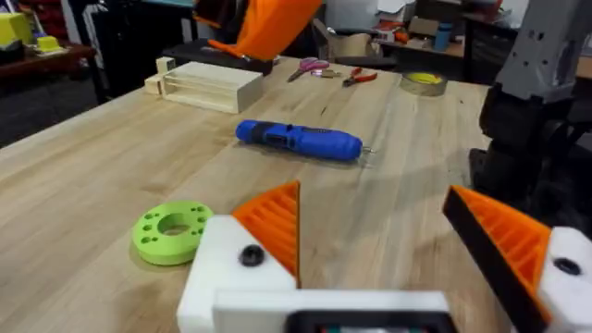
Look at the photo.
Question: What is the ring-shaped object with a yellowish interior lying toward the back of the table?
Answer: It appears to be a roll of tape.

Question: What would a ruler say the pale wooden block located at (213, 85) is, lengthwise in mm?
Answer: 208

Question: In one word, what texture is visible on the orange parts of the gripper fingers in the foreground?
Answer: Ridged

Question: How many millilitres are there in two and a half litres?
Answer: 2,500 millilitres

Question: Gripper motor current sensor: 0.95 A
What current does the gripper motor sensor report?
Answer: The gripper motor sensor reports a current of 0.95 A.

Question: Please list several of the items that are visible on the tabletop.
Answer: Green disc, blue tool, scissors, wooden box

